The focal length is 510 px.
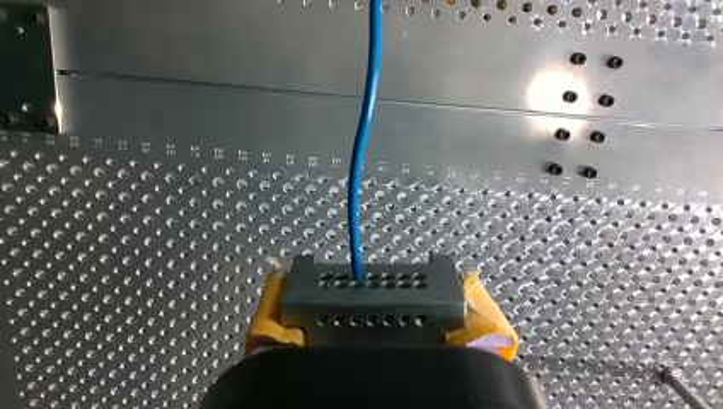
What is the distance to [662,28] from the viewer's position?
406 mm

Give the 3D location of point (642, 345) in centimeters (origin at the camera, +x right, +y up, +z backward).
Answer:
(26.7, -12.1, -49.5)

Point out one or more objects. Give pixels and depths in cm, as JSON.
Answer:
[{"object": "bright glare", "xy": [546, 91], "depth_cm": 42.1}]

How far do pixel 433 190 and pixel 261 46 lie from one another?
0.607ft

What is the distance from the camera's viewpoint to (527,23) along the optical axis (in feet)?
1.330

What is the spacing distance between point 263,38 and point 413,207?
18.7cm

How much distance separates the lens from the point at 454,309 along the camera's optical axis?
0.379 ft

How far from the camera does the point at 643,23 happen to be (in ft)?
1.330

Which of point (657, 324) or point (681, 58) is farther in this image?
point (657, 324)

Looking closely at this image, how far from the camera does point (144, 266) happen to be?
0.467 metres

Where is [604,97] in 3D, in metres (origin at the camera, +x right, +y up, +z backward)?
(0.196, 0.099, -0.420)

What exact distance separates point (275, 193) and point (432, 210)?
5.47 inches

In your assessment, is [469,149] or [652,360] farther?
[652,360]

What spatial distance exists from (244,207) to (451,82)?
0.675 feet

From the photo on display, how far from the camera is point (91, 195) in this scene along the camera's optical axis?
447 millimetres

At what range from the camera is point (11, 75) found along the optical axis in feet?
1.351

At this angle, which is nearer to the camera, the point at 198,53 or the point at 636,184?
the point at 198,53

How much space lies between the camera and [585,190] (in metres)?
0.447
